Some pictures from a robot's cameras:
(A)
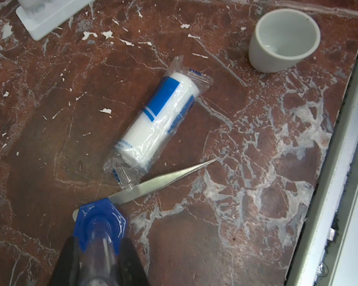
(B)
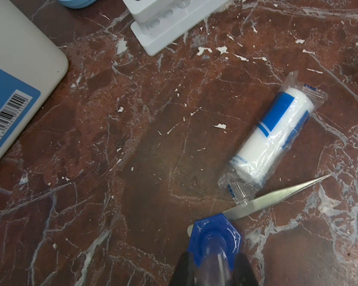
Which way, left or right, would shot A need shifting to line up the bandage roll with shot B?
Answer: Right.
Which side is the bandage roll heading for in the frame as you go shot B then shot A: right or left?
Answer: Left.
